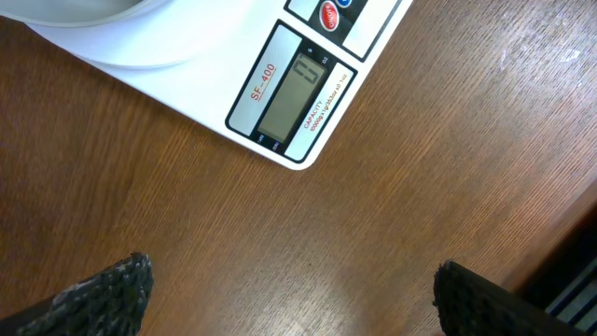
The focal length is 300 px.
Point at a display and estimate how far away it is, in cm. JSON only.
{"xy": [305, 74], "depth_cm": 17.9}
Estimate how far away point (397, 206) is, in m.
0.23
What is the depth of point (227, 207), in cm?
22.0
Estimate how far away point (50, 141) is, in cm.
20.0
